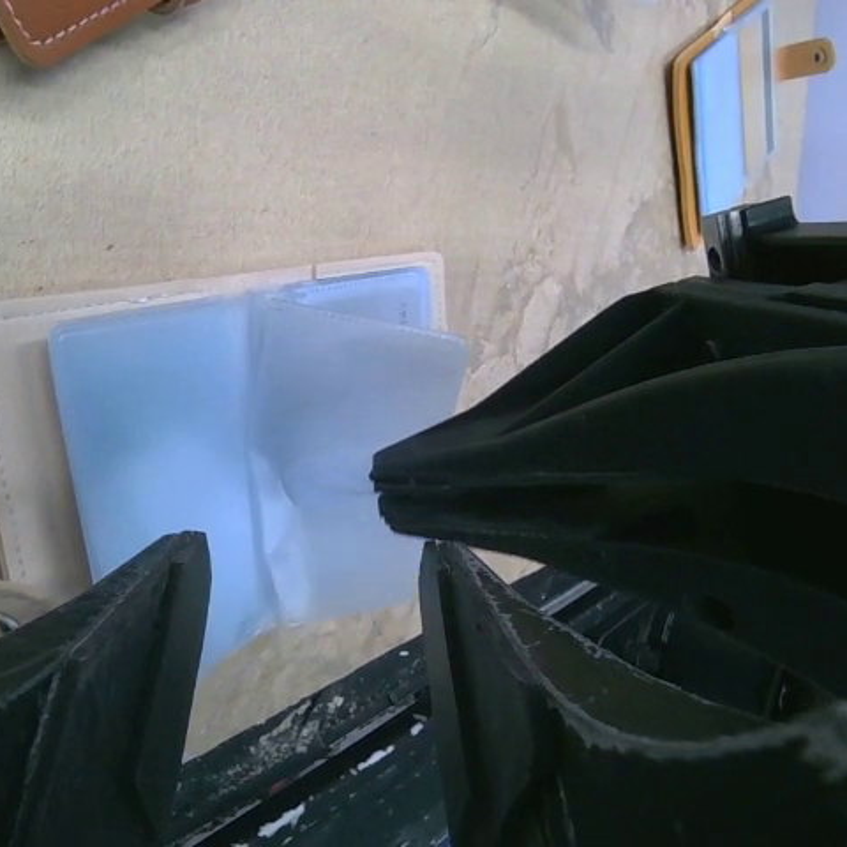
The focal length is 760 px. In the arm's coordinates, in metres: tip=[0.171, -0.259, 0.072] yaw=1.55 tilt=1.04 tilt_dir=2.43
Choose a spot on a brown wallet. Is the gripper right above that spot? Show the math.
Brown wallet: at (43, 43)
Spot straight below the gripper: (153, 510)
Error right in the image ≈ -0.032 m
Error up in the image ≈ 0.096 m
Image right, in the arm's axes = (cos(yaw), sin(yaw)) = (cos(1.55), sin(1.55)) = (0.021, 1.000)
Image up, in the arm's axes = (-sin(yaw), cos(yaw)) = (-1.000, 0.021)
Move = error right × image right + error up × image up = -0.032 × (0.021, 1.000) + 0.096 × (-1.000, 0.021) = (-0.097, -0.030) m
New position = tip + move = (0.171, -0.259) + (-0.097, -0.030) = (0.074, -0.289) m
Length of the move = √((-0.097)² + (-0.030)²) = 0.102 m
Lined up (within 0.02 m)? 0.102 ≥ 0.02, so no
